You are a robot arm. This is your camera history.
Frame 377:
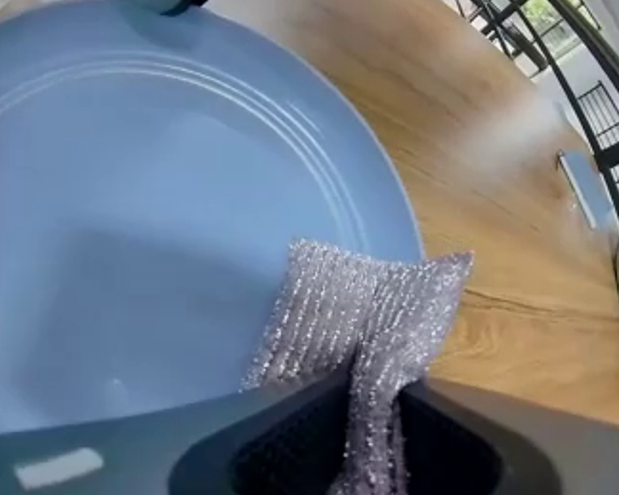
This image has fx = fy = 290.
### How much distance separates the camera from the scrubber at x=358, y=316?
~0.12 metres

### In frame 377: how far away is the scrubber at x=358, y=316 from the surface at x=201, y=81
~0.13 metres

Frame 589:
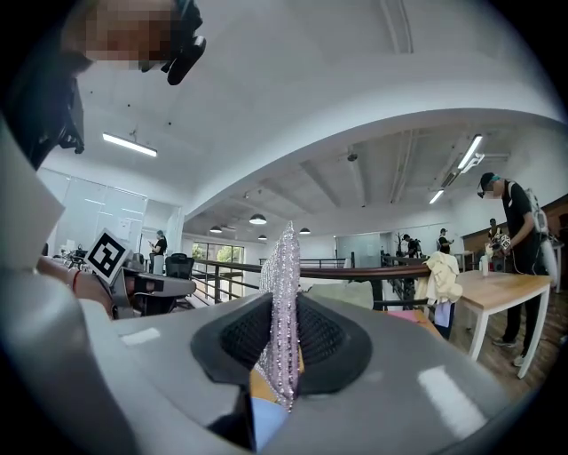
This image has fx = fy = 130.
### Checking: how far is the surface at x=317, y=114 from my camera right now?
~1.18 metres

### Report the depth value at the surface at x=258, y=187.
~4.08 metres

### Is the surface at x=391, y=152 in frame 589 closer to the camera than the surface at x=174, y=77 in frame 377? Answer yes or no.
no

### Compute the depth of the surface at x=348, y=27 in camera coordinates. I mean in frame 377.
~0.22 metres

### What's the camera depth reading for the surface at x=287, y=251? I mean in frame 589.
~0.13 metres

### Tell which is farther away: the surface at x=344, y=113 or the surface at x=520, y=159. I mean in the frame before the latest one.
the surface at x=520, y=159

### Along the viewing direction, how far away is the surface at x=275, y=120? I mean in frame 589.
~1.59 metres

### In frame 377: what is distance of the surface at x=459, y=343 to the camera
~0.16 metres

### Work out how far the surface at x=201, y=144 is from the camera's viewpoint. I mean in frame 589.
~2.46 metres

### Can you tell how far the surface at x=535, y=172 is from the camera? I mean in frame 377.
~0.29 metres

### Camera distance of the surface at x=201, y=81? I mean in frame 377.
~0.13 metres

